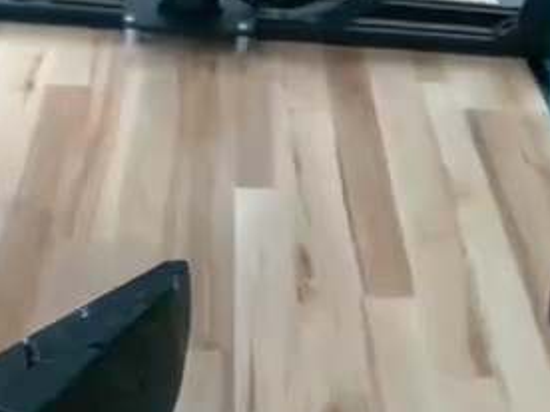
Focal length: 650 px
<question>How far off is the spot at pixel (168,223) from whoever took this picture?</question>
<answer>50.4 centimetres</answer>
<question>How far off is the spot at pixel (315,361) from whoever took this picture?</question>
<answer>43.9 centimetres</answer>
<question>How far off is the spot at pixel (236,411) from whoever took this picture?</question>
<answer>41.1 centimetres</answer>
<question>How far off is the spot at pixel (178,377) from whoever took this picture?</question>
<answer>10.2 centimetres</answer>
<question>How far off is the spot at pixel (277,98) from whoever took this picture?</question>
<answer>61.8 centimetres</answer>
